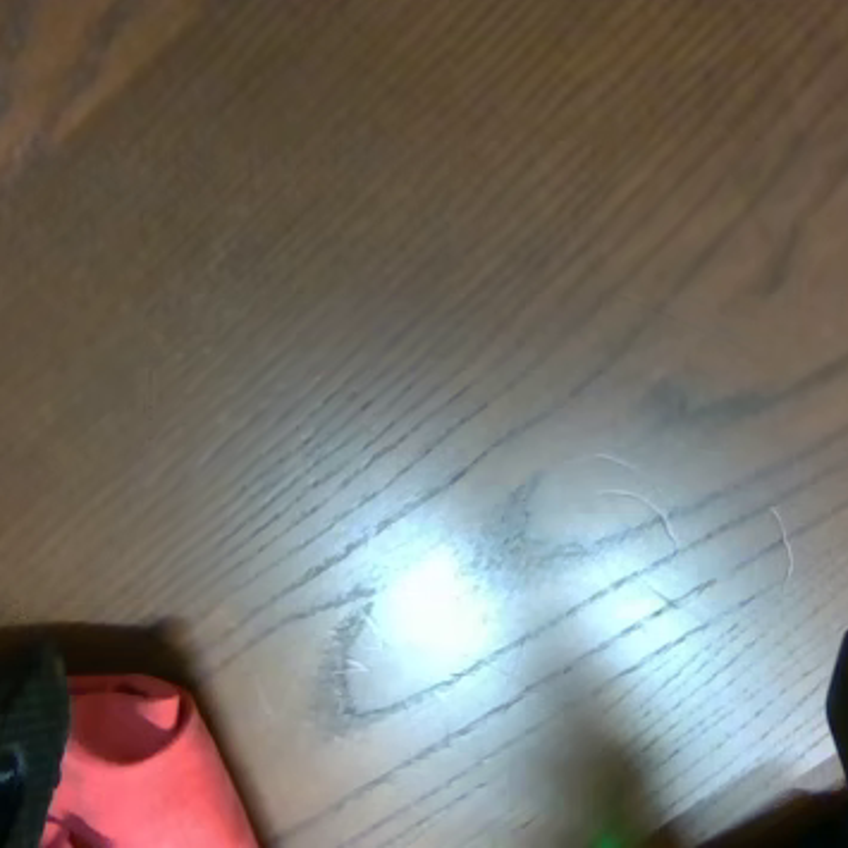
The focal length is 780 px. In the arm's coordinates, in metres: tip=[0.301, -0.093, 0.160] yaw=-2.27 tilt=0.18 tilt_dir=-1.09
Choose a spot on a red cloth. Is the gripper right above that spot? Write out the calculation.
Red cloth: pixel (144, 791)
Going straight down, the gripper lands at: (409, 386)
Gap right in the picture: about -0.094 m
Gap up in the picture: about -0.139 m
Picture right, in the arm's axes = (cos(yaw), sin(yaw)) = (cos(-2.27), sin(-2.27)) = (-0.644, -0.765)
Picture up, in the arm's axes = (-sin(yaw), cos(yaw)) = (0.765, -0.644)
Move = gap right * picture right + gap up * picture up = -0.094 * (-0.644, -0.765) + (-0.139) * (0.765, -0.644) = (-0.046, 0.161) m
Goal = tip + move = (0.301, -0.093) + (-0.046, 0.161) = (0.255, 0.068) m
Length of the move = sqrt((-0.046)^2 + 0.161^2) = 0.167 m
Lined up (within 0.02 m)? 0.167 >= 0.02, so no
